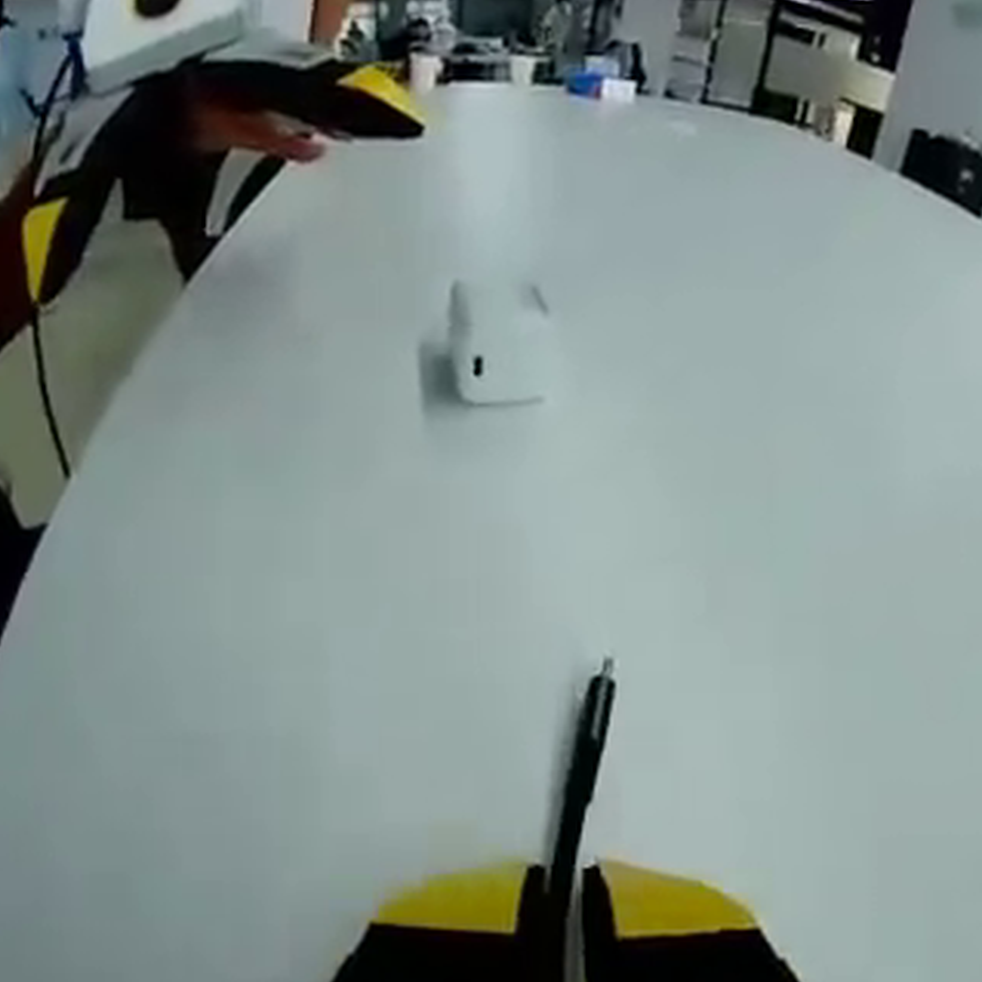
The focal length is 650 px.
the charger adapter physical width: 38mm
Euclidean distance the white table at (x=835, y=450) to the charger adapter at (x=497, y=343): 140mm
